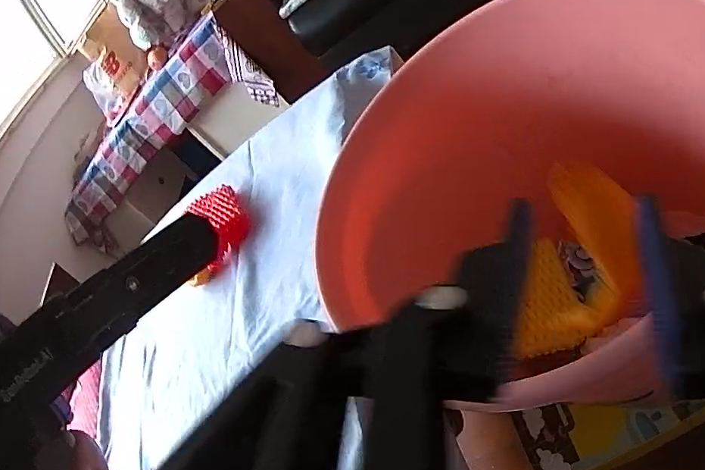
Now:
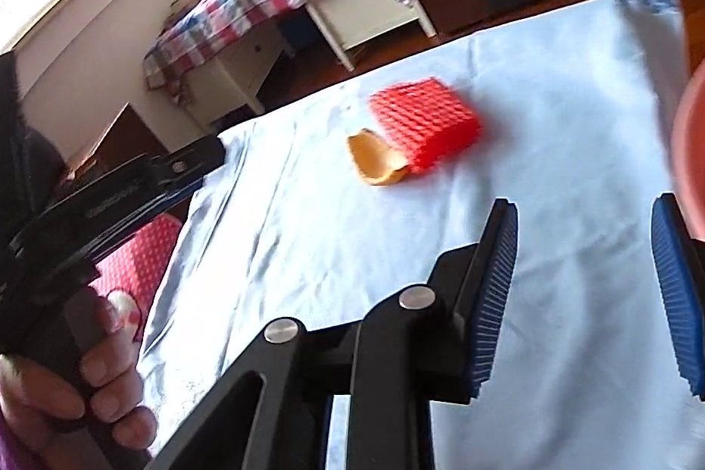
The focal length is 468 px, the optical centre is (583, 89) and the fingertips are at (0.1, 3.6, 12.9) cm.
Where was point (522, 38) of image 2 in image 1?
[278, 132]
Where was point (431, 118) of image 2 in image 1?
[210, 223]
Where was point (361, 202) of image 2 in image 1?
[193, 302]
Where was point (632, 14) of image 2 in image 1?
[346, 87]
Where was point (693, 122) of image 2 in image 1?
[333, 190]
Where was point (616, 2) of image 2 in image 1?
[335, 79]
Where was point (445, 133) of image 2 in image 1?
[223, 233]
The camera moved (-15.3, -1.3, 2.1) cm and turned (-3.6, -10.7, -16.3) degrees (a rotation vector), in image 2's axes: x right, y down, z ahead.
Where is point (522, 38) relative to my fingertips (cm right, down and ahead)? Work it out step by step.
Same point in image 1: (278, 132)
Lens distortion: too large to triangulate
Depth by eye ≈ 38.2 cm
Right of the camera = (x − centre x) × depth / focal length = (522 − 583) × 38.2 / 468 = -5.0 cm
Down from the camera = (y − centre y) × depth / focal length = (38 − 89) × 38.2 / 468 = -4.2 cm
Offset = (right, down, depth) − fingertips = (-5.0, -4.2, 38.2) − (0.1, 3.6, 12.9) = (-5.1, -7.8, 25.3) cm
Between the fingers? no
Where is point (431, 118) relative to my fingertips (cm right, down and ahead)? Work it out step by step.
Same point in image 1: (210, 223)
Lens distortion: too large to triangulate
Depth by eye ≈ 30.6 cm
Right of the camera ≈ -10.4 cm
Down from the camera ≈ 2.0 cm
Offset = (right, down, depth) − fingertips = (-10.4, 2.0, 30.6) − (0.1, 3.6, 12.9) = (-10.5, -1.6, 17.7) cm
Between the fingers? no
